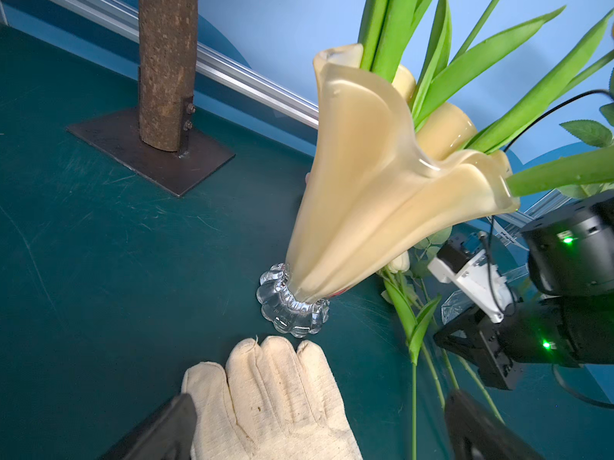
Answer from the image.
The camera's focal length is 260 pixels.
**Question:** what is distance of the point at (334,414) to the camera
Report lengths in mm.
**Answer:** 227 mm or so.

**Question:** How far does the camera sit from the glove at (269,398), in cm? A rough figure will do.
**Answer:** It's 21 cm away.

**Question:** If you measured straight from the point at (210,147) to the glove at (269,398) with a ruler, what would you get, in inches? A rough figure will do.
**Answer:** Around 13 in, point to point.

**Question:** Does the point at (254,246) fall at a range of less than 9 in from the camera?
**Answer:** No.

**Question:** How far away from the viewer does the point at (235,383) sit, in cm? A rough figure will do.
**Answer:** Its depth is about 21 cm.

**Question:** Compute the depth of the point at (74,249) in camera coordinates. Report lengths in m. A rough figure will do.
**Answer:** That's 0.24 m.

